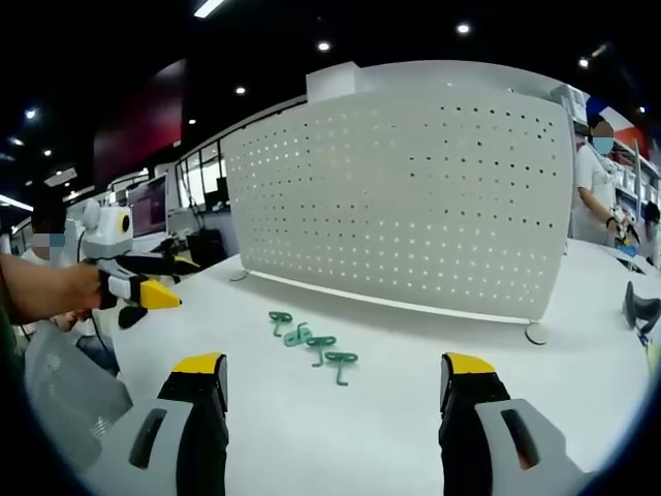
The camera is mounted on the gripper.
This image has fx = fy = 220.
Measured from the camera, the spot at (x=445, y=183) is 271 mm away.
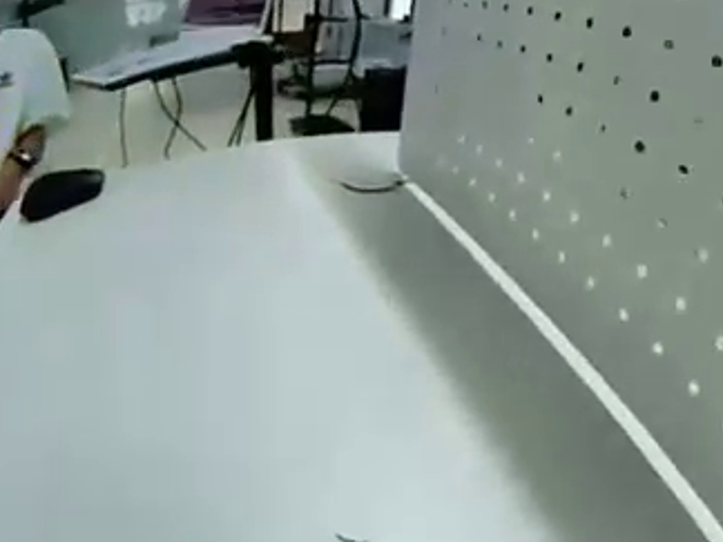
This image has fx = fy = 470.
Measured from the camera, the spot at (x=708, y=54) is 136 mm away.
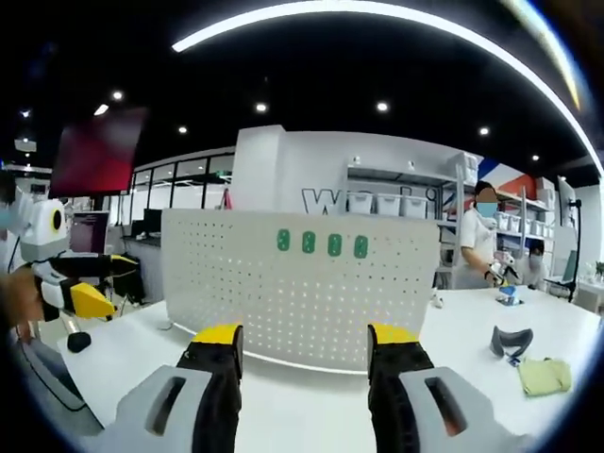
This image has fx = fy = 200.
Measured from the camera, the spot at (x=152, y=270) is 1843 mm away.
